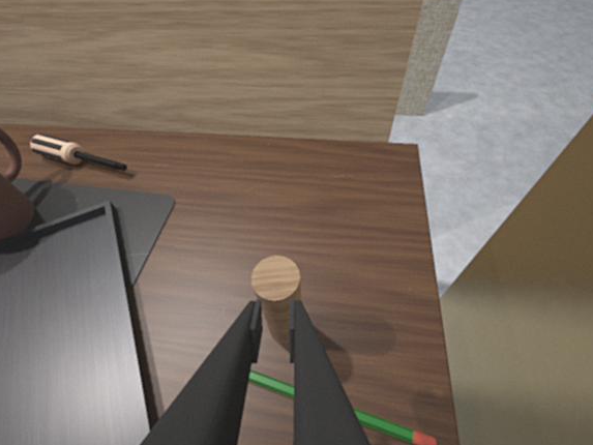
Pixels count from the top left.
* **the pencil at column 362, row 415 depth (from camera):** 21.0 cm
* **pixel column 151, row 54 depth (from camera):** 56.1 cm
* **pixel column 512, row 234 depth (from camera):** 45.4 cm
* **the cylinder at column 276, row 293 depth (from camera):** 17.4 cm
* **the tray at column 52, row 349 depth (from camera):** 24.5 cm
